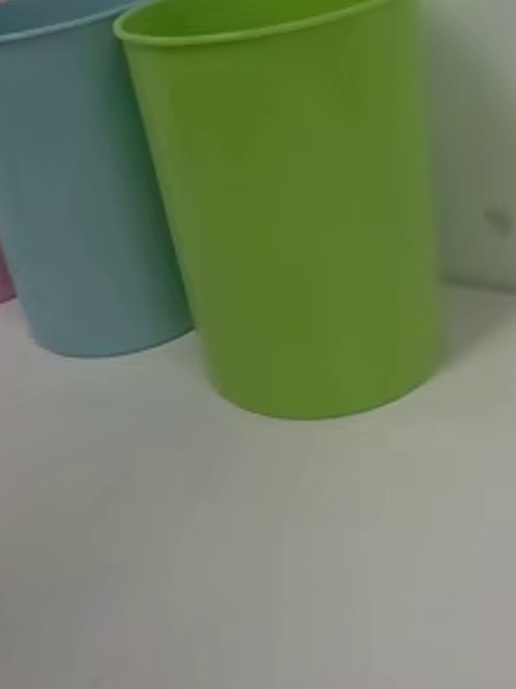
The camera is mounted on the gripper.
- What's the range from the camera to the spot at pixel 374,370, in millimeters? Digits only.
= 514
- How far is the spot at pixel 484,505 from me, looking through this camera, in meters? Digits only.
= 0.445
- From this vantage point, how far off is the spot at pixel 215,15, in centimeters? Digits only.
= 54.6
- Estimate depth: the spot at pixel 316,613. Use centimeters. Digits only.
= 41.2
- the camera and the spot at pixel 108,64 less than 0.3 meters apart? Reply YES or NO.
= NO
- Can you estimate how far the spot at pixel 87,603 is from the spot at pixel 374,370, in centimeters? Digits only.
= 19.4
